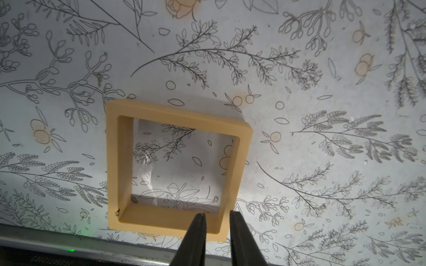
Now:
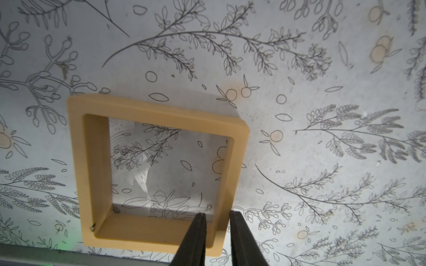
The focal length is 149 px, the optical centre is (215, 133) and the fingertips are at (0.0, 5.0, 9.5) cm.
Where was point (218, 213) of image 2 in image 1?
[224, 205]
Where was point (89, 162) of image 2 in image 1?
[118, 155]
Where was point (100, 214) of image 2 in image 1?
[123, 202]
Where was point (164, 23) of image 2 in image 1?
[183, 42]
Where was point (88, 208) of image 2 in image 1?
[115, 195]
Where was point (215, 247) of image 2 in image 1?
[221, 233]
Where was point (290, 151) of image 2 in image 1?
[287, 150]
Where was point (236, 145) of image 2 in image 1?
[241, 144]
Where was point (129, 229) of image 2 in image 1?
[146, 216]
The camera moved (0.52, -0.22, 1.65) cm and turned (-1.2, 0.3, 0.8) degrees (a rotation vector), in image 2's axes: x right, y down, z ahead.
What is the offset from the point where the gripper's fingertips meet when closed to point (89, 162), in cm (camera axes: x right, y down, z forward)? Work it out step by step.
Match in image 1: (118, 155)
Lens distortion: small
Corrected for the turn = (118, 155) rotated by (1.2, -0.3, -0.8) degrees = (117, 153)
Shift in x = 117 - 89 = 28 px
Pixels from centre = 117 - 215 = -98 px
Depth = (focal length × move right - pixels from centre × move ahead) / shift = (149 × 0.52 - (-98) × 1.65) / 28 = (77.48 - (-161.7)) / 28 = 239.18 / 28 = 8.5 cm
Right of the camera ≈ -7.2 cm
Down from the camera ≈ 1.5 cm
From the fingertips = (right, down, depth) - fingertips = (-7.2, 1.5, 8.5) - (0.0, 5.0, 9.5) = (-7.2, -3.5, -1.0) cm
Between the fingers? no
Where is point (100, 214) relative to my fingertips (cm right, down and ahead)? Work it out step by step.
Match in image 1: (123, 202)
Lens distortion: small
Corrected for the turn = (123, 202) rotated by (1.2, -0.3, -0.8) degrees = (124, 200)
Shift in x = 124 - 100 = 24 px
Pixels from centre = 124 - 215 = -91 px
Depth = (focal length × move right - pixels from centre × move ahead) / shift = (149 × 0.52 - (-91) × 1.65) / 24 = (77.48 - (-150.15)) / 24 = 227.63 / 24 = 9.5 cm
Right of the camera ≈ -7.4 cm
Down from the camera ≈ 4.9 cm
From the fingertips = (right, down, depth) - fingertips = (-7.4, 4.9, 9.5) - (0.0, 5.0, 9.5) = (-7.4, -0.1, 0.0) cm
Between the fingers? no
